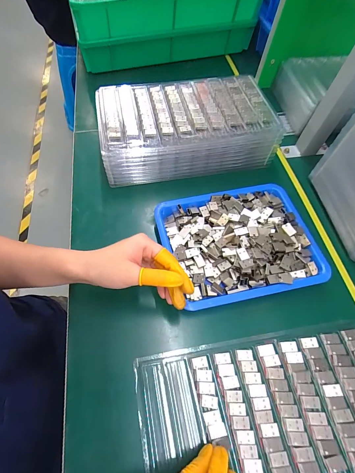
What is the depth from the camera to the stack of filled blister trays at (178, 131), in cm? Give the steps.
Edge pixels: (99, 141), (282, 123)
True span across the line of sight ≈ 34.0 cm
Span in pixels = √((282 - 99)² + (141 - 123)²) = 184 px
Focal length ≈ 250 px
Depth = focal length × true span / span in pixels = 250 × 34.0 / 184 = 46.2 cm
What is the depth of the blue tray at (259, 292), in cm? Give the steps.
Edge pixels: (161, 244), (299, 214)
True span across the line of sight ≈ 20.9 cm
Span in pixels = √((299 - 161)² + (244 - 214)²) = 141 px
Depth = focal length × true span / span in pixels = 250 × 20.9 / 141 = 37.1 cm
